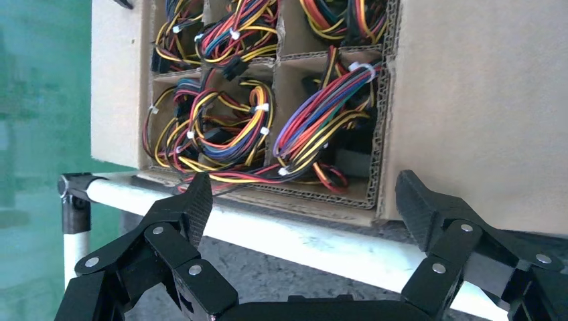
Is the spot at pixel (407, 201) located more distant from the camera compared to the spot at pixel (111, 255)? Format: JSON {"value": true}
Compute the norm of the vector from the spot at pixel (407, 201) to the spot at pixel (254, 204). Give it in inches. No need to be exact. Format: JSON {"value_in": 5}
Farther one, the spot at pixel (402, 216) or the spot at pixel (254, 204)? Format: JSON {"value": "spot at pixel (254, 204)"}
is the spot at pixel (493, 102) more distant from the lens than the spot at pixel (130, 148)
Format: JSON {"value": false}
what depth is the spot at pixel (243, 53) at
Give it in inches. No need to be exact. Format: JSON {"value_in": 9}
